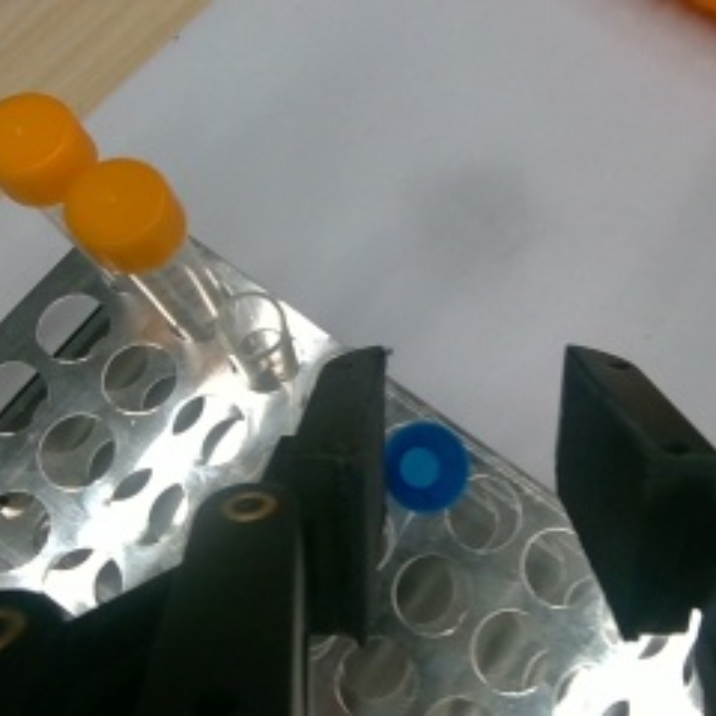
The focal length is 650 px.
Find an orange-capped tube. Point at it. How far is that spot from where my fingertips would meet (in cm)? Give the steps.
Where the fingertips would meet: at (470, 401), depth ≈ 11.4 cm
Orange-capped tube: at (123, 207), depth ≈ 12.4 cm
Forward = object depth - fingertip depth = 12.4 - 11.4 = 1.0 cm
Right of the fingertips ≈ -6.5 cm
Down from the fingertips ≈ -3.6 cm
Distance = sqrt(forward^2 + right^2 + down^2) = sqrt(1.0^2 + (-6.5)^2 + (-3.6)^2) = 7.5 cm
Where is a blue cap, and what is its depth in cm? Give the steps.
Position in the image: (425, 454)
Opposite edges: (426, 422), (426, 511)
Apparent span = 511 - 422 = 89 px
True span ≈ 1.4 cm
Depth = focal length * true span / apparent span = 650 * 1.4 / 89 = 10.2 cm
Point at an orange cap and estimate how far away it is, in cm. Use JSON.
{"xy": [34, 150], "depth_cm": 12.7}
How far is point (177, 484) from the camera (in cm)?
16.2
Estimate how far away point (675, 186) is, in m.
0.284
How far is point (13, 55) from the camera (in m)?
0.304
